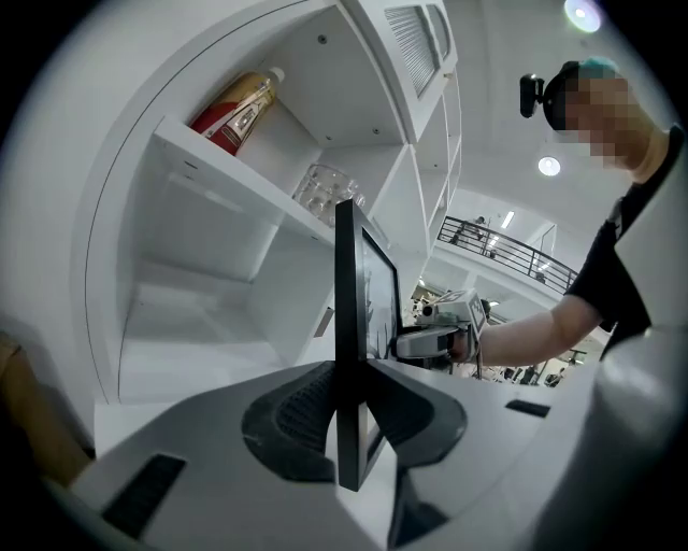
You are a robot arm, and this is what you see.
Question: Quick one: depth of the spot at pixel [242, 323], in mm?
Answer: 321mm

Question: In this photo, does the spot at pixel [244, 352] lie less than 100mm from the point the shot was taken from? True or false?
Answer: False

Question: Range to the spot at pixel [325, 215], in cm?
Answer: 20.9cm

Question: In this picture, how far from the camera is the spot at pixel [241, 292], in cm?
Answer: 36.3cm

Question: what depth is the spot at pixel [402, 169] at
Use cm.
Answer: 33.7cm

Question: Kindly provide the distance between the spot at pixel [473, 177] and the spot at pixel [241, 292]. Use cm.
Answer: 586.1cm

